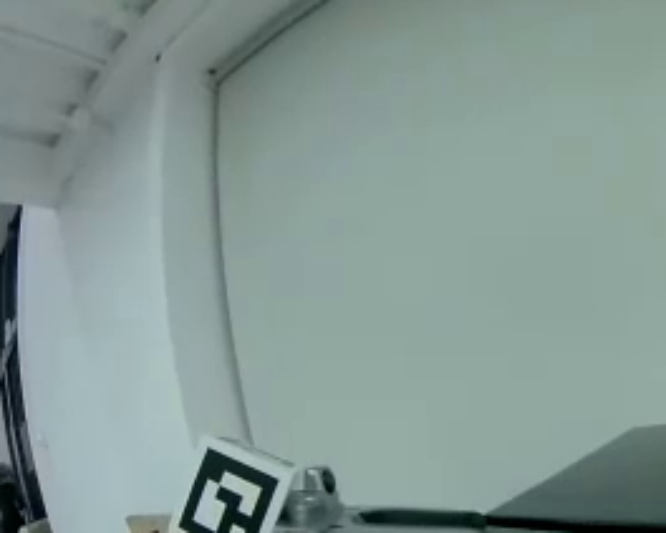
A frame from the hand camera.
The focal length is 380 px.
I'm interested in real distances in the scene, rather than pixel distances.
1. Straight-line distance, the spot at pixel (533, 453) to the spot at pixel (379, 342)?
approximately 46.0 cm
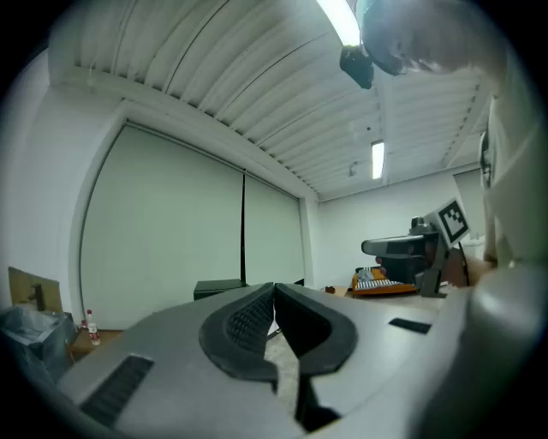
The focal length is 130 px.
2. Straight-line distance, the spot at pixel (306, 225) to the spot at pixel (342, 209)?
approximately 141.8 cm
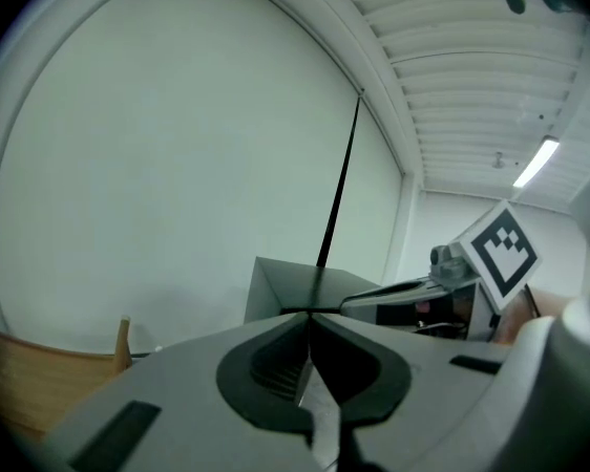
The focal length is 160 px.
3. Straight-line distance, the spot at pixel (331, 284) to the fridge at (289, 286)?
approximately 13.4 cm
